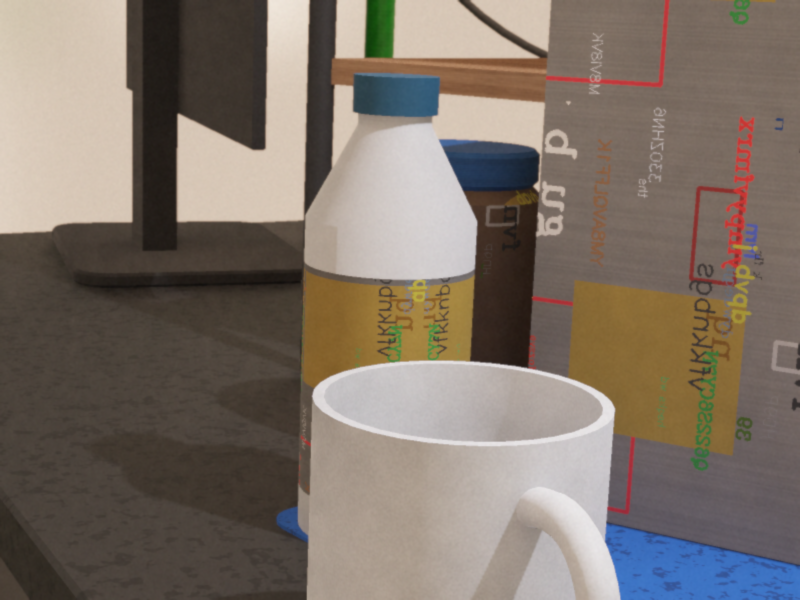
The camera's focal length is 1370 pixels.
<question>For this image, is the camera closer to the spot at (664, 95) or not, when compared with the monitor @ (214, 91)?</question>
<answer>yes</answer>
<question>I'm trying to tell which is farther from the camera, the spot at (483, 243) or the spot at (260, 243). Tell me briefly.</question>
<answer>The spot at (260, 243), I'd say.</answer>
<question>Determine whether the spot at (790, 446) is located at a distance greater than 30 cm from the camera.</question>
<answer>yes</answer>
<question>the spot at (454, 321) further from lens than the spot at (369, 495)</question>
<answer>yes</answer>
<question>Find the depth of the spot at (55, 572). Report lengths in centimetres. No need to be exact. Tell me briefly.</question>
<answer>It's 46 cm away.</answer>
